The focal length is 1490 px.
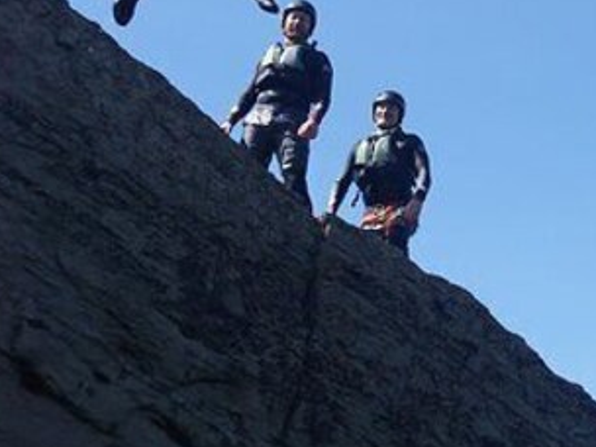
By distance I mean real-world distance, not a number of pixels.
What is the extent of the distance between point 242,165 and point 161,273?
1280mm

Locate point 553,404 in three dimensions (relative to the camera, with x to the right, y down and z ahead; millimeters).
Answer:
(1931, 1375, 11209)

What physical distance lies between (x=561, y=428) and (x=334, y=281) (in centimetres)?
223

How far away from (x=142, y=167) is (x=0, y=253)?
1.31m

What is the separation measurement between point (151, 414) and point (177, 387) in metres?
0.28

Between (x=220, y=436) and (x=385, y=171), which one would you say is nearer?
(x=220, y=436)

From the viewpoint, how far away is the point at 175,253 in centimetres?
950

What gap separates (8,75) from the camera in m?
9.36

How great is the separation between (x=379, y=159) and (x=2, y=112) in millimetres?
5936

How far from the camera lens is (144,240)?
9.40m

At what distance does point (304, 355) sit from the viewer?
385 inches

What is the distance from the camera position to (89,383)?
8.67 m

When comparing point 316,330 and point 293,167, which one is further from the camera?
point 293,167

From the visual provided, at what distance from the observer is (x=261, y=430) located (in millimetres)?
9285

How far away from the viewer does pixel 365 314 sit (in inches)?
406

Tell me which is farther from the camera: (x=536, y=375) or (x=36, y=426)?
(x=536, y=375)

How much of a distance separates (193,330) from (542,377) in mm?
3198

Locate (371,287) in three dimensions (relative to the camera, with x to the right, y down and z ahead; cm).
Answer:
(52, 45, 1048)

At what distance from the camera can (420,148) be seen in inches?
578

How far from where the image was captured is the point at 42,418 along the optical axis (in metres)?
8.40

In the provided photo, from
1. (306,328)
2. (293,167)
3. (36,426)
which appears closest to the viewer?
(36,426)

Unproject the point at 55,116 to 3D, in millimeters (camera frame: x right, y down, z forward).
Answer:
(-1495, -669, 9444)

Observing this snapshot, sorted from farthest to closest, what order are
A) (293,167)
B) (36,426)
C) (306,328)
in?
(293,167), (306,328), (36,426)
